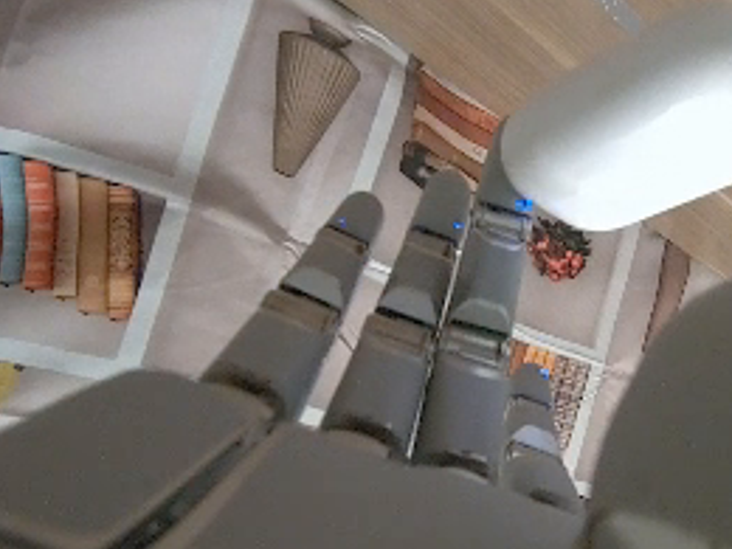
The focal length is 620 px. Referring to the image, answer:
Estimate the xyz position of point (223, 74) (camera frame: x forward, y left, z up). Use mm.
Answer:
(620, 117, 163)

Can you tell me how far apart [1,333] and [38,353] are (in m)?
0.028

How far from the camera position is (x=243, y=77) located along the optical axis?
0.625m

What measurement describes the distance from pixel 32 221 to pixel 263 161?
18.7 cm

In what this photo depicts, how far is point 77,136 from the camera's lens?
1.969 feet

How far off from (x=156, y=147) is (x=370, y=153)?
18.7 cm

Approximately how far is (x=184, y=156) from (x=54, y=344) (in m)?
0.181

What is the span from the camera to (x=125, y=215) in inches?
23.83

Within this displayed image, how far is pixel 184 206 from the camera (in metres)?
0.616

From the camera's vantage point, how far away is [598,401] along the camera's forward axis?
74.9 centimetres

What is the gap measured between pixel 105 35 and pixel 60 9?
1.26 inches

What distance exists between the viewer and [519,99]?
624mm

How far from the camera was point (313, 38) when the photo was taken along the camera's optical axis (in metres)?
0.629

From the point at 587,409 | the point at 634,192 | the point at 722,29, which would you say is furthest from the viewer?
the point at 587,409

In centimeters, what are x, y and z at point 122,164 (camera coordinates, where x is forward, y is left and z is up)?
(61.1, 19.8, 8.4)

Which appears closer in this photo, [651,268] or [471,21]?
[471,21]

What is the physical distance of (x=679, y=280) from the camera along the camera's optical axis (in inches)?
30.91

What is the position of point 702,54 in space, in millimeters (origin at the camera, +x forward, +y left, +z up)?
(113, -65, 40)

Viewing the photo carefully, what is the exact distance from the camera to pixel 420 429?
12.2cm

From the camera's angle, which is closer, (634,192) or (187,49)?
(634,192)

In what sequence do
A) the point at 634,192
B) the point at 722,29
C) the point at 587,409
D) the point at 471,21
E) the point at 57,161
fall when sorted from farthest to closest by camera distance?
1. the point at 587,409
2. the point at 57,161
3. the point at 471,21
4. the point at 634,192
5. the point at 722,29

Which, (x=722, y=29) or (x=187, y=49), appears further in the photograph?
(x=187, y=49)

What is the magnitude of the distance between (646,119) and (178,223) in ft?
1.750
